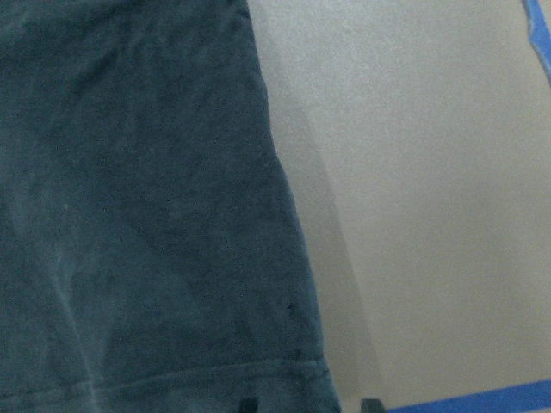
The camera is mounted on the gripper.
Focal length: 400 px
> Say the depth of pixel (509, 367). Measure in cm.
15.2
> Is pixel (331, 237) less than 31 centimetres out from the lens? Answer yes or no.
Yes
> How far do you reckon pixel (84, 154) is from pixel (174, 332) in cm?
9.2
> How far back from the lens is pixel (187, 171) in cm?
17.7
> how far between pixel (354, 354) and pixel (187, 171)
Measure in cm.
10.4
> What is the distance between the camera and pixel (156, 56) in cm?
19.1
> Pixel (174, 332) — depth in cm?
15.9
